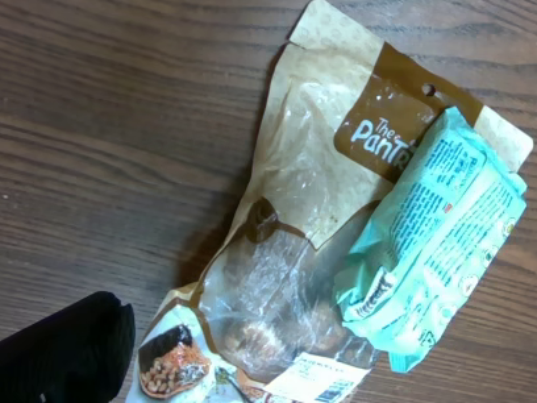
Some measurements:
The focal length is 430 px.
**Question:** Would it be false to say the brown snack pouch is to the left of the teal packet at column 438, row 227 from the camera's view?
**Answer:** no

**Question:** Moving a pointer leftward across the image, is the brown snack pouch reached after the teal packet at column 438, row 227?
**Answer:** yes

